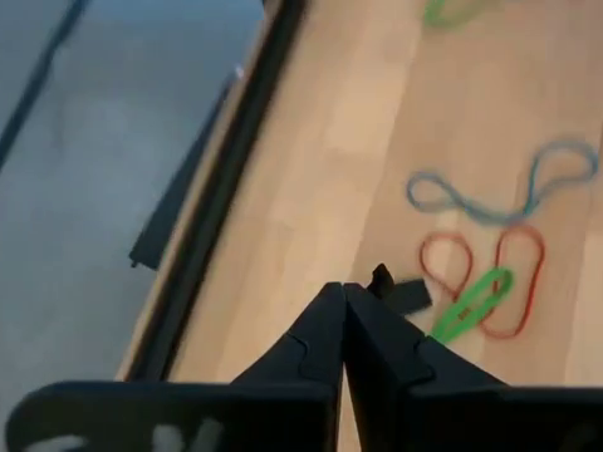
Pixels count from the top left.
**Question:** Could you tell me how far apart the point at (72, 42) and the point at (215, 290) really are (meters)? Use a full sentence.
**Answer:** The segment joining the point at (72, 42) and the point at (215, 290) has a length of 1.77 meters.

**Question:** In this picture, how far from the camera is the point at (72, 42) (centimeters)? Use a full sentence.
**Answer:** The camera sees the point at (72, 42) at a depth of 163 centimeters.

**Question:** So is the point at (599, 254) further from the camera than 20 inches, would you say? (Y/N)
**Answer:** N

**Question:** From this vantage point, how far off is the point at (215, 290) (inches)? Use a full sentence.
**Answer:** Measured from the camera, the point at (215, 290) is 11 inches away.

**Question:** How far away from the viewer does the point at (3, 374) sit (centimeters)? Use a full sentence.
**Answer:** The z-distance from the camera to the point at (3, 374) is 126 centimeters.

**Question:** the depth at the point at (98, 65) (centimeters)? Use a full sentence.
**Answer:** Measured from the camera, the point at (98, 65) is 156 centimeters away.

